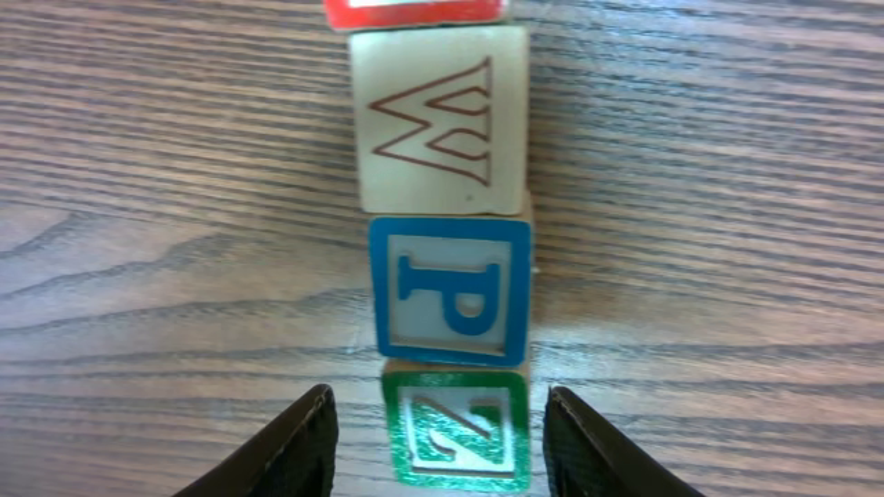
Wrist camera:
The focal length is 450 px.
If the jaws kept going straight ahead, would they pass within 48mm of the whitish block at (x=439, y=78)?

no

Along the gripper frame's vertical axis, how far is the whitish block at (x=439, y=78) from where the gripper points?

up by 66mm

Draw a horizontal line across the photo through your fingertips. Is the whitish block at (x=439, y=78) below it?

no

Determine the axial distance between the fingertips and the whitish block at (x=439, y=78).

roughly 6mm

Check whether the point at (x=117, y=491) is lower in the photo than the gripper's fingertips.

yes

